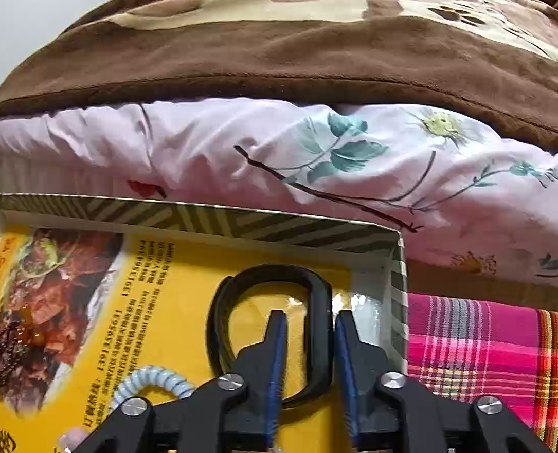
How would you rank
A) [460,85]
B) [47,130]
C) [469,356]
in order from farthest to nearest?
1. [47,130]
2. [460,85]
3. [469,356]

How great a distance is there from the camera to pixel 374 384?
0.249 ft

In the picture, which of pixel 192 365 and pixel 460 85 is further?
pixel 460 85

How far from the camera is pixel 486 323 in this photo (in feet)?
0.41

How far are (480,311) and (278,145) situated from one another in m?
0.23

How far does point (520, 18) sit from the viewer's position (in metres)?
0.58

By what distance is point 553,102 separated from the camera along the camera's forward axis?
0.32 m

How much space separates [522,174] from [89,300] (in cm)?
36.3

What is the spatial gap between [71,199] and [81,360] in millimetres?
95

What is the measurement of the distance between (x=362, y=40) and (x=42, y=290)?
490 millimetres

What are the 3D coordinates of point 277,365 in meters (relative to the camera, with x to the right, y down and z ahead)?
(-0.001, 0.041, 0.088)

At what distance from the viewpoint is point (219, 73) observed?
359 millimetres

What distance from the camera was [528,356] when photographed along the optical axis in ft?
0.36

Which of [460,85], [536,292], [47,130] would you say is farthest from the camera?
[47,130]

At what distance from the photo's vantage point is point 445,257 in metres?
0.28

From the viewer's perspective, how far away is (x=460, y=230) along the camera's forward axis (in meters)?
0.26

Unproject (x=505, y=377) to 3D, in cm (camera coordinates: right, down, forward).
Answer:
(10.6, 7.1, 10.8)

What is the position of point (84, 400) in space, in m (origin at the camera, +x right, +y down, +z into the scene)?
(-0.104, 0.087, 0.123)

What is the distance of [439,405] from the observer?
6.7 centimetres

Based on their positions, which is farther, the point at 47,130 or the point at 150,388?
the point at 47,130

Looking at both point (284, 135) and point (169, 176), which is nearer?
point (284, 135)

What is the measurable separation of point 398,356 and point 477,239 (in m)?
0.22

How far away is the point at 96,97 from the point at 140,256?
355 millimetres
